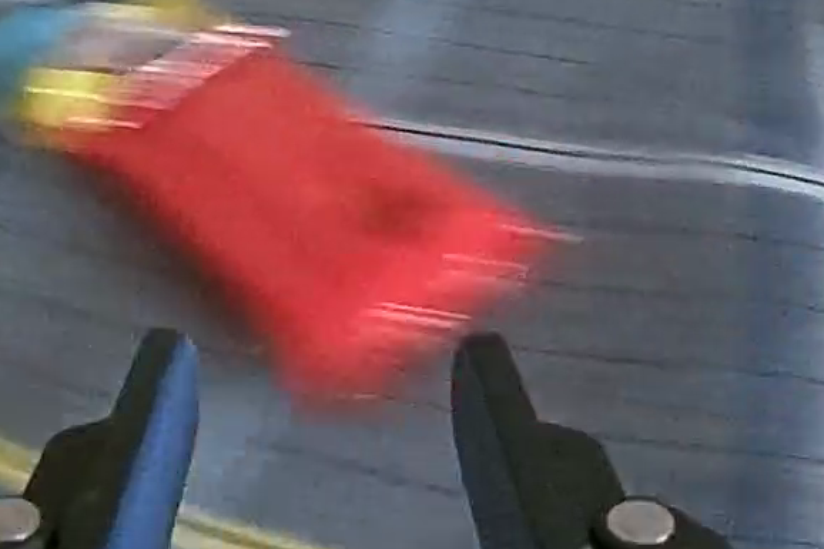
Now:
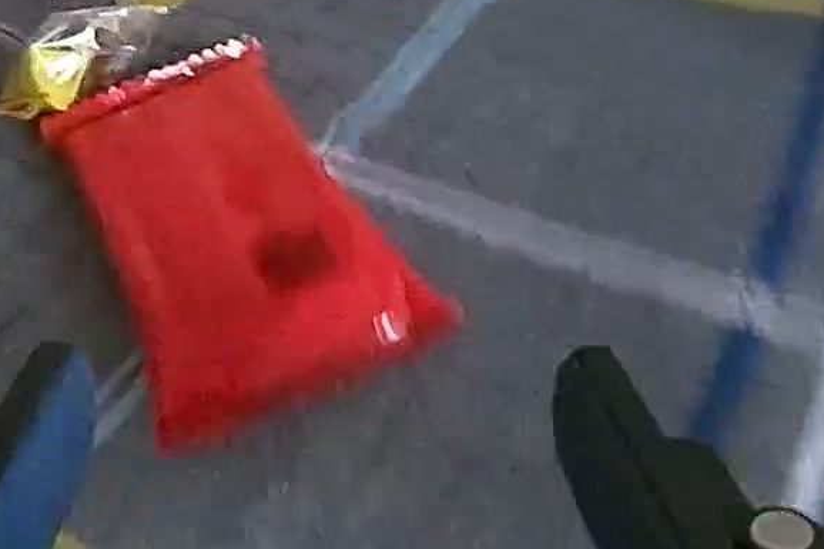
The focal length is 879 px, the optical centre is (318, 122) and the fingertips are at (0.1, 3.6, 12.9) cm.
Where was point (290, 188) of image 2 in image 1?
[356, 154]
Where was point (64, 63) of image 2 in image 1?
[76, 74]
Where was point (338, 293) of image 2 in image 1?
[445, 238]
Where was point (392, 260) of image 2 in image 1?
[476, 200]
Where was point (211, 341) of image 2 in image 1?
[335, 302]
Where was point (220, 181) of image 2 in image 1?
[284, 159]
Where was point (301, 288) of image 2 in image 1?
[405, 241]
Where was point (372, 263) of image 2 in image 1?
[461, 205]
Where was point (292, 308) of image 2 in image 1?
[403, 260]
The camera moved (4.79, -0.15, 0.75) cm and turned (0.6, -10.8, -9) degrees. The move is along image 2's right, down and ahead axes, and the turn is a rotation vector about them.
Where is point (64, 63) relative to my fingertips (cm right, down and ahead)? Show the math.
Same point in image 1: (76, 74)
Lens distortion: small
Without the rotation = (76, 74) rotated by (-0.6, 10.8, 9) degrees = (256, 61)
Parallax in x = 256 − 64 = 192 px
Pixels from centre = 256 − 318 = -62 px
Depth = (focal length × move right − pixels from centre × move ahead) ÷ parallax = (879 × 4.79 − (-62) × 0.75) ÷ 192 = (4210.41 − (-46.5)) ÷ 192 = 4256.91 ÷ 192 = 22.2 cm
Right of the camera ≈ -6.6 cm
Down from the camera ≈ -1.5 cm
From the fingertips = (right, down, depth) − fingertips = (-6.6, -1.5, 22.2) − (0.1, 3.6, 12.9) = (-6.7, -5.1, 9.3) cm
Would the fingertips close on that exact spot? no
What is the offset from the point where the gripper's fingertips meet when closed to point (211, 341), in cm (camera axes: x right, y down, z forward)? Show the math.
Same point in image 1: (335, 302)
Lens distortion: small
Without the rotation = (335, 302) rotated by (-0.6, 10.8, 9) degrees = (473, 329)
Parallax in x = 473 − 211 = 262 px
Pixels from centre = 473 − 318 = 155 px
Depth = (focal length × move right − pixels from centre × move ahead) ÷ parallax = (879 × 4.79 − 155 × 0.75) ÷ 262 = (4210.41 − 116.25) ÷ 262 = 4094.16 ÷ 262 = 15.6 cm
Right of the camera ≈ -2.0 cm
Down from the camera ≈ 4.0 cm
From the fingertips = (right, down, depth) − fingertips = (-2.0, 4.0, 15.6) − (0.1, 3.6, 12.9) = (-2.1, 0.4, 2.7) cm
Would the fingertips close on that exact spot? no
